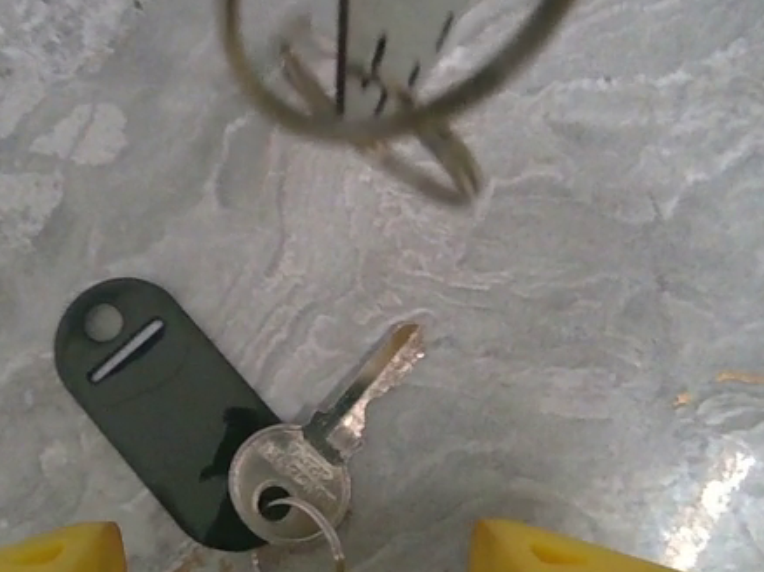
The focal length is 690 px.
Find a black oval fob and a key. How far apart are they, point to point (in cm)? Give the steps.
Black oval fob: pixel (173, 407), depth ≈ 10.8 cm
Key: pixel (300, 461), depth ≈ 10.6 cm
Gap in the image plane ≈ 2.2 cm
Depth gap = 10.8 - 10.6 = 0.2 cm
Straight-line distance = √(gap in the image plane² + depth gap²) = √(2.2² + 0.2²) = 2.2 cm
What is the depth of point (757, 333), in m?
0.10
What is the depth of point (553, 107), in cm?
10.8
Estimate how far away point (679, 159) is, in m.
0.10
